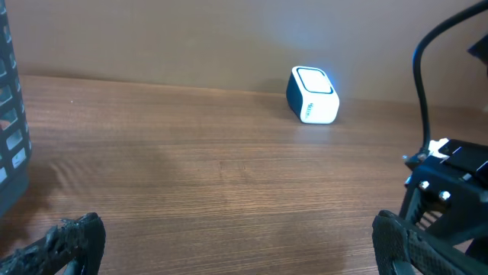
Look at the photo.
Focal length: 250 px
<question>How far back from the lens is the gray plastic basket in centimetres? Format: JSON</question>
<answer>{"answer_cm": 24.0}</answer>
